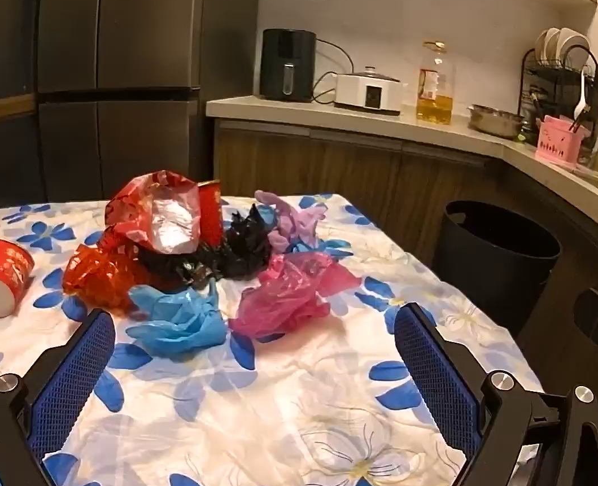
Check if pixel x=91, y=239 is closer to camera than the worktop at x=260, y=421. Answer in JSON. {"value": false}
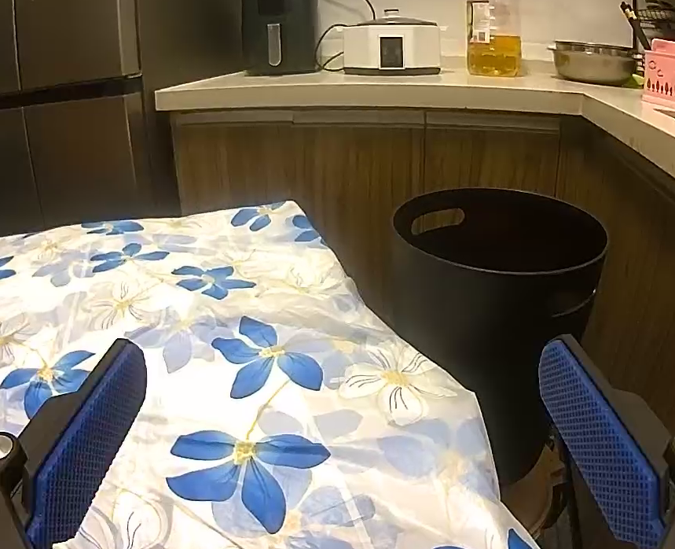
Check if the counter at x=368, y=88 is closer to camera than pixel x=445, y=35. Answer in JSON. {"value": true}
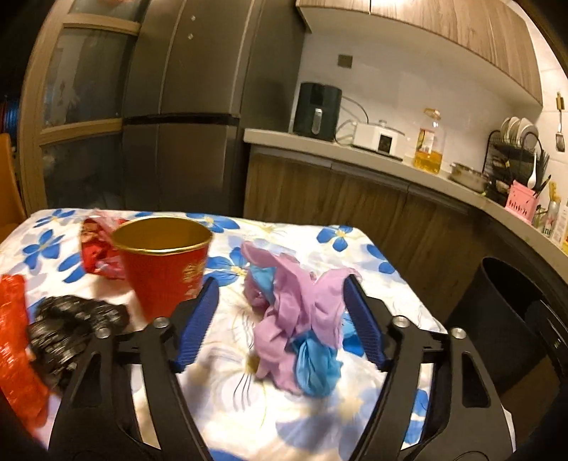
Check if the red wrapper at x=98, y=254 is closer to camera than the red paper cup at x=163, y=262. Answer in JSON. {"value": false}
